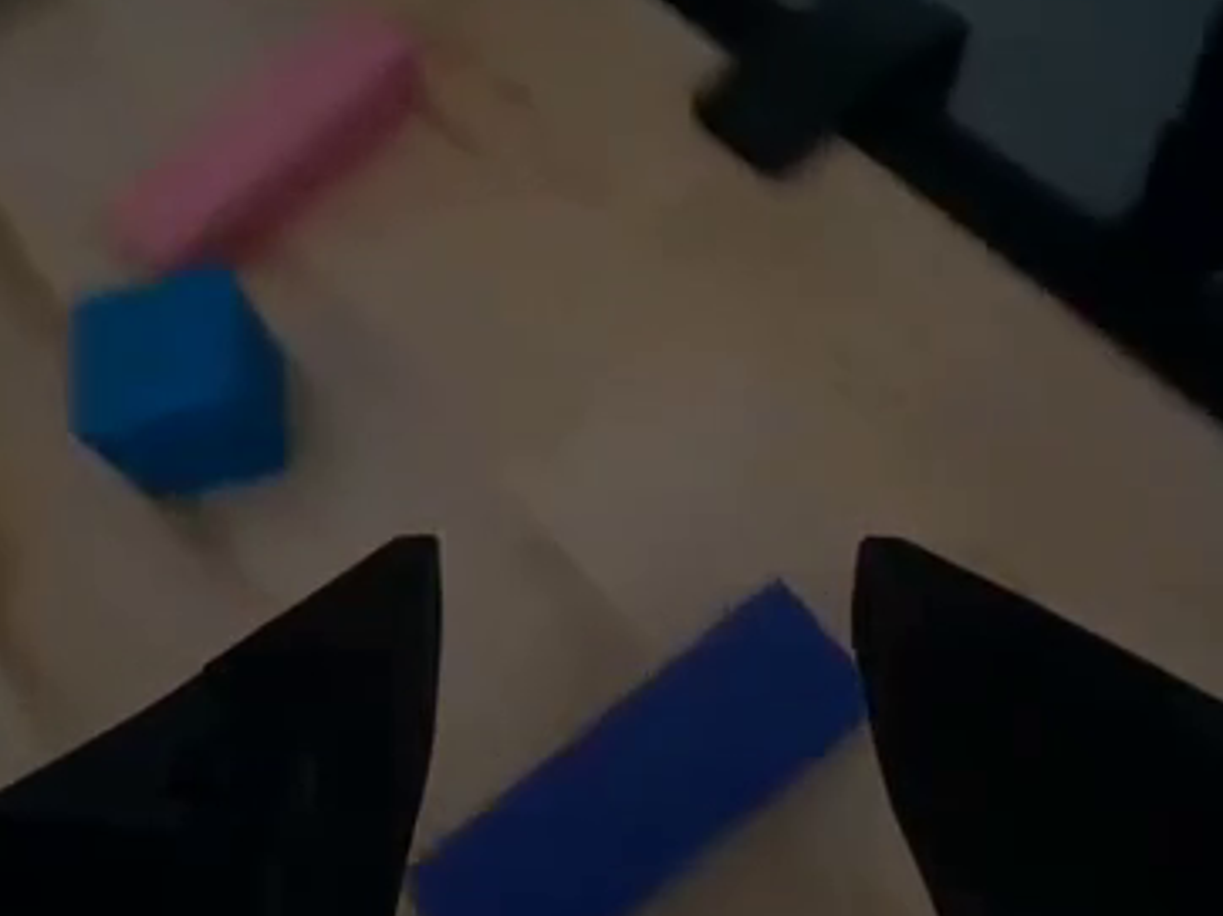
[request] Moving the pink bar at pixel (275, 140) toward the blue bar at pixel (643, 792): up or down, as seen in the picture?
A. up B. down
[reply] B
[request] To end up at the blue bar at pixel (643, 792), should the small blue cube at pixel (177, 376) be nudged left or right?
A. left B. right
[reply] B
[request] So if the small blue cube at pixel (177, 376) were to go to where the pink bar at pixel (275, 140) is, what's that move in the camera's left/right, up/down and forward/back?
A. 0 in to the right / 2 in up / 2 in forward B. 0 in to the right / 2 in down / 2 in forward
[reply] A
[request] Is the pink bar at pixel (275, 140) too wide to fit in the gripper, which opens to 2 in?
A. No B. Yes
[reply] A
